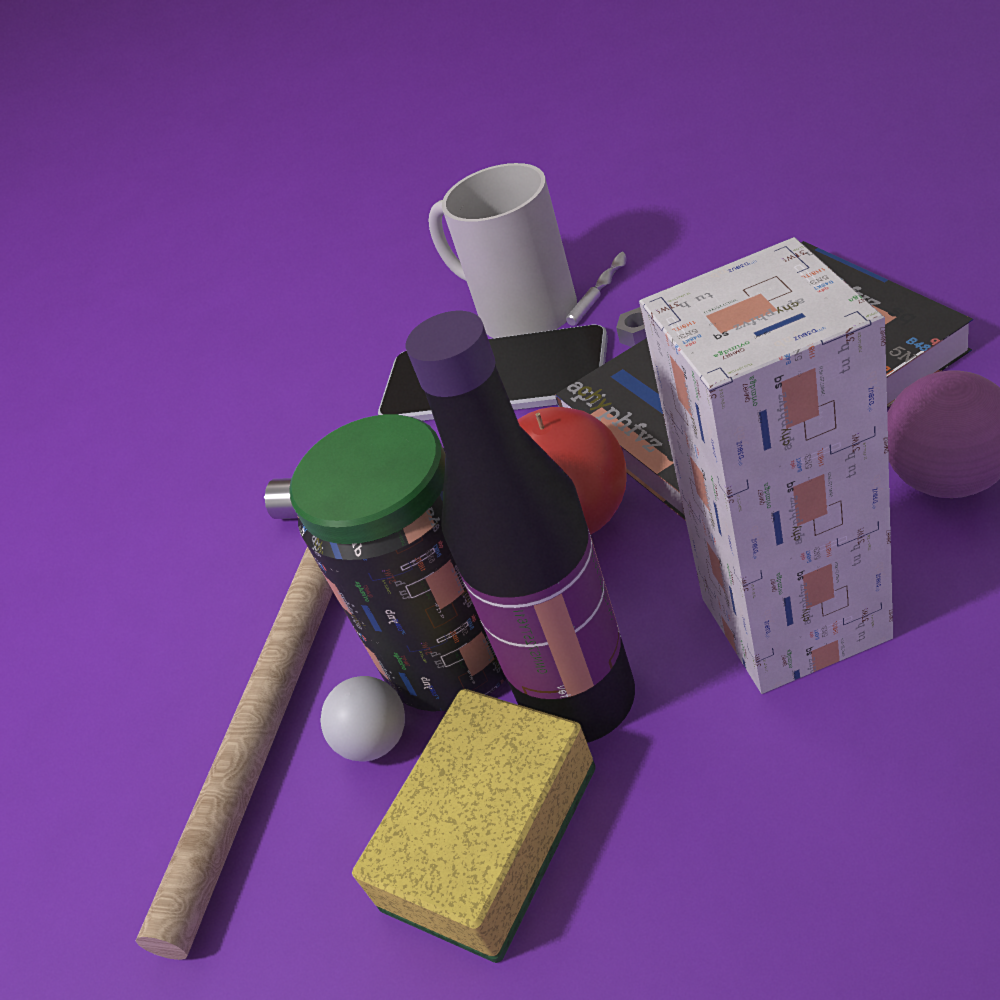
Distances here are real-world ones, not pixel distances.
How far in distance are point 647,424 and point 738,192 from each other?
0.299 metres

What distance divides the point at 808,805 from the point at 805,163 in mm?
561

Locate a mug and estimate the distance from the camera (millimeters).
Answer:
(507, 249), 731 millimeters

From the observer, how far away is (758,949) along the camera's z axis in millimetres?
439

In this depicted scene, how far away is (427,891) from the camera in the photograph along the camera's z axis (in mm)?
455

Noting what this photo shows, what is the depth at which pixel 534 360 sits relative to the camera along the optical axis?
2.459ft

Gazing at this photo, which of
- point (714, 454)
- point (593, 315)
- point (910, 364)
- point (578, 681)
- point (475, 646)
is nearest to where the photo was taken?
point (714, 454)

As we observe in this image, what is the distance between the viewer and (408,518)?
1.555 feet

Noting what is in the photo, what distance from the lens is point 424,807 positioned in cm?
48.4

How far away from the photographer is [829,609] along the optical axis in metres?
0.495

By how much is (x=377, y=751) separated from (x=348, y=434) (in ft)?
0.521

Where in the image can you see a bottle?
(520,537)

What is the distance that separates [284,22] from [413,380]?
91.2 cm

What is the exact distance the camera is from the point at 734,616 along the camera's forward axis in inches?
20.10

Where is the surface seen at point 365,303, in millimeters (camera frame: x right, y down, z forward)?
(-110, -161, 880)

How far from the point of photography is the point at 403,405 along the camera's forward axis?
29.65 inches

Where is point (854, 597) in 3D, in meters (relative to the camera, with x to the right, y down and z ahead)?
(0.163, 0.045, 0.495)

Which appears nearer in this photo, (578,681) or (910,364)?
(578,681)
